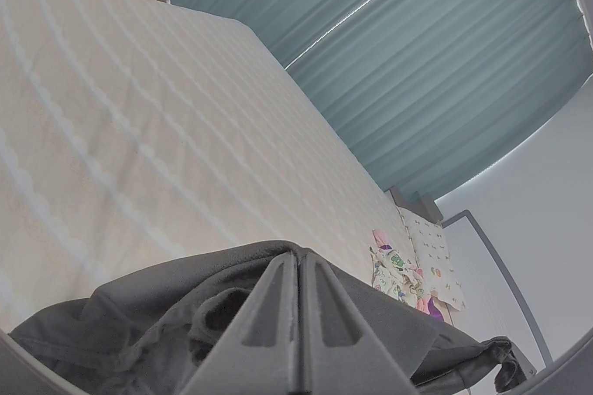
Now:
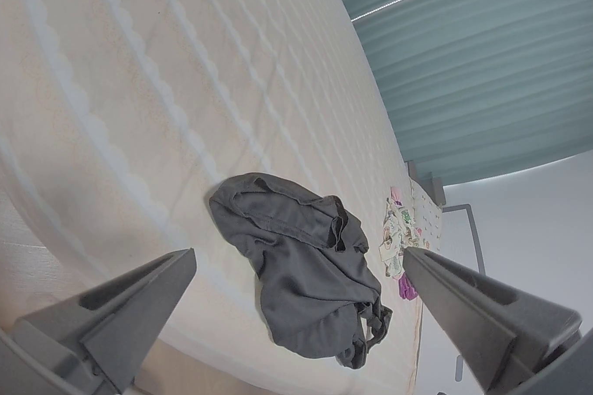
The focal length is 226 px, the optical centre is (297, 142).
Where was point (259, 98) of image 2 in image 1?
[103, 200]
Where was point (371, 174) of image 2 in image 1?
[337, 232]
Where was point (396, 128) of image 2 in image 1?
[366, 160]
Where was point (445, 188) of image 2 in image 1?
[437, 202]
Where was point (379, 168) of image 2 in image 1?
[349, 218]
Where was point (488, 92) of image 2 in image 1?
[445, 92]
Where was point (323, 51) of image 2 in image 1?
[233, 107]
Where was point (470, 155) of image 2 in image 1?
[449, 160]
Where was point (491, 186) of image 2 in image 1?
[482, 183]
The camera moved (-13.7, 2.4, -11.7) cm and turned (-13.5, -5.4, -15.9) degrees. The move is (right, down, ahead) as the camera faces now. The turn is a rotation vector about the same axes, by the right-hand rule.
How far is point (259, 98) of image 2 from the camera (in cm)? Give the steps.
In image 1: (103, 200)
Lens distortion: too large to triangulate
Depth: about 33.1 cm
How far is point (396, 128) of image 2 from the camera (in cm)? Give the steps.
In image 1: (366, 160)
Lens distortion: small
Corrected for the turn = (366, 160) rotated by (13.5, 5.4, 15.9) degrees = (389, 129)
Shift in x = 389 - 396 = -7 px, too small to triangulate
Depth: about 184.6 cm
